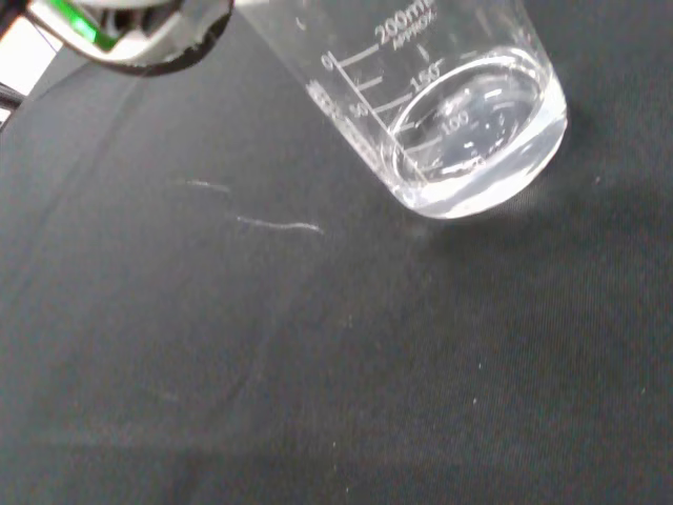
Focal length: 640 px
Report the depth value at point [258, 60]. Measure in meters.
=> About 0.385 m.
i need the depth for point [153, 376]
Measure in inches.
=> The camera is 10.3 in from point [153, 376].
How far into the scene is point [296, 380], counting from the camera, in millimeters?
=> Looks like 214 mm.
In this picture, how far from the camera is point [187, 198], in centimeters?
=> I'd estimate 33.6 cm.
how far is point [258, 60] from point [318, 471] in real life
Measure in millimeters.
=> approx 270 mm
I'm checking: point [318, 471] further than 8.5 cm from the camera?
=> yes
